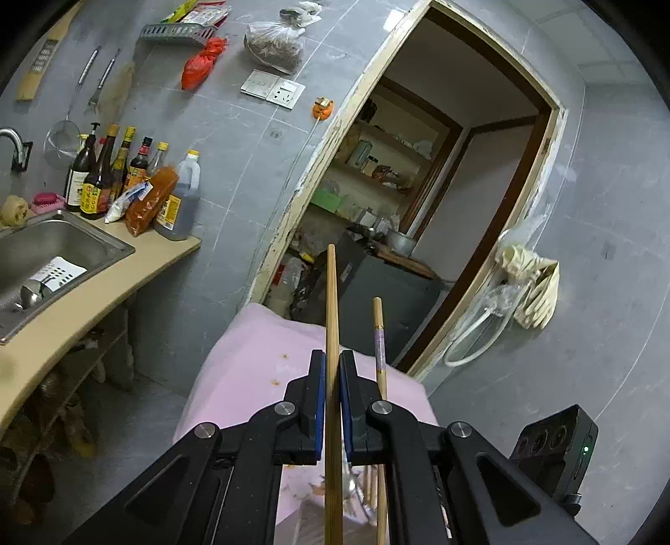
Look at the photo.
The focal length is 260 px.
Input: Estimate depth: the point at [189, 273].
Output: 0.75m
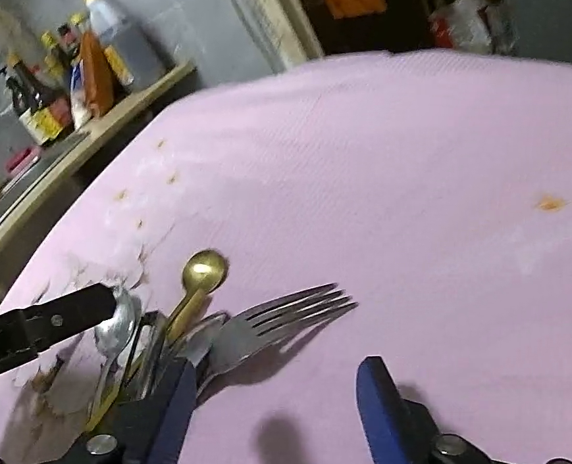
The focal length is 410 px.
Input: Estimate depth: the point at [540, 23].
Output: 0.65m
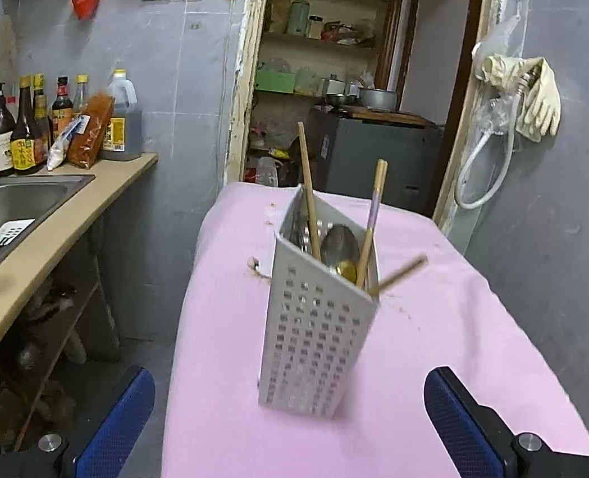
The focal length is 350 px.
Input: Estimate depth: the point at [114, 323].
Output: 1.09m
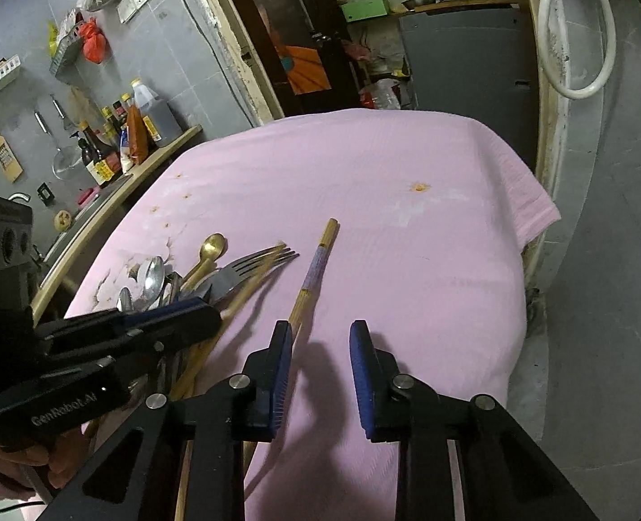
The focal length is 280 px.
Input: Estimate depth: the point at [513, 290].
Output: 0.12m
